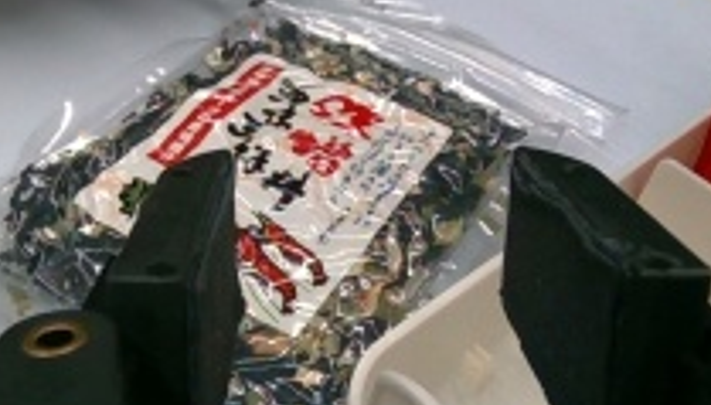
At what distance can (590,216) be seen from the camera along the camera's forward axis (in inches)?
3.35

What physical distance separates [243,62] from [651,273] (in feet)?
0.911

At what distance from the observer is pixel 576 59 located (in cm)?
37.9

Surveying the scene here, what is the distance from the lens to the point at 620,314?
0.246ft

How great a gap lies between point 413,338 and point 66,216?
0.135 m

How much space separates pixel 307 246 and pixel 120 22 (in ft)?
0.616

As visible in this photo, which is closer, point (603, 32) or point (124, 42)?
point (124, 42)

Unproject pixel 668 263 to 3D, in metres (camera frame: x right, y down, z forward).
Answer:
(0.031, 0.006, 0.076)

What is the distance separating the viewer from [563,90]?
35.4cm

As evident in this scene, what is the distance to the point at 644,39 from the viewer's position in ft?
1.298

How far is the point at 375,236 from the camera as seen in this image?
0.266m

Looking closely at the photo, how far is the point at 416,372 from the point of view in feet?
0.687

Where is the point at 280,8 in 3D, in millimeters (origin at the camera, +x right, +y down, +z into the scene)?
(-38, -99, 370)

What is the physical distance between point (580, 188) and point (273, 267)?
0.172 metres

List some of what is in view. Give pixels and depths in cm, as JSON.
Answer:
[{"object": "packet", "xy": [270, 192], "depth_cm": 27.4}]

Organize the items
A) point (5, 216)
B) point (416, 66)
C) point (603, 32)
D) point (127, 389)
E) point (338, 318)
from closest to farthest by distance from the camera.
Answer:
point (127, 389)
point (338, 318)
point (5, 216)
point (416, 66)
point (603, 32)

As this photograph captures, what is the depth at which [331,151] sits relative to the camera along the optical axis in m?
0.293

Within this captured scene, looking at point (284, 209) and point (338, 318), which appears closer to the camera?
point (338, 318)
